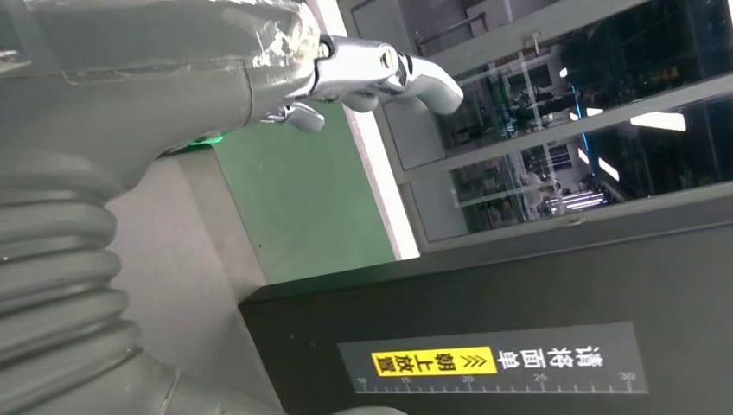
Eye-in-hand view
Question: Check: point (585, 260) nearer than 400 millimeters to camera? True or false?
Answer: true

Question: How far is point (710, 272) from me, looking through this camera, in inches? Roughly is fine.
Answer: 7 inches

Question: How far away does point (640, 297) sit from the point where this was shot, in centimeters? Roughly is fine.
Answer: 20 centimeters

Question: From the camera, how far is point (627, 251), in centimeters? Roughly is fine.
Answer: 20 centimeters

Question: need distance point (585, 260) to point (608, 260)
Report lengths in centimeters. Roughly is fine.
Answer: 1 centimeter

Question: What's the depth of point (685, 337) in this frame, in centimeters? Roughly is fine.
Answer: 20 centimeters

